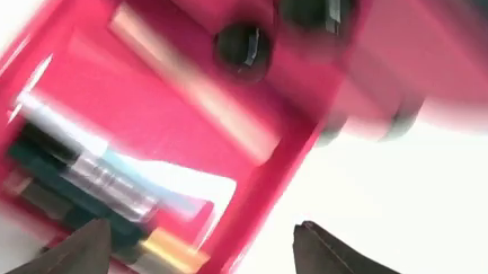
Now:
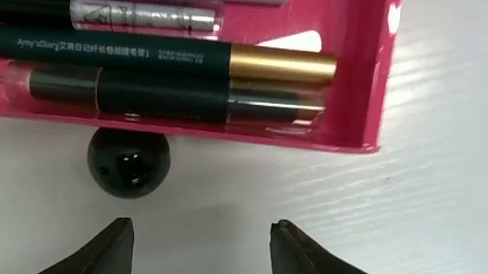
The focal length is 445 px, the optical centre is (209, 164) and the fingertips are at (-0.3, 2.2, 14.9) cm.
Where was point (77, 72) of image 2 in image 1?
[56, 199]
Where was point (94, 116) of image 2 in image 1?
[54, 229]
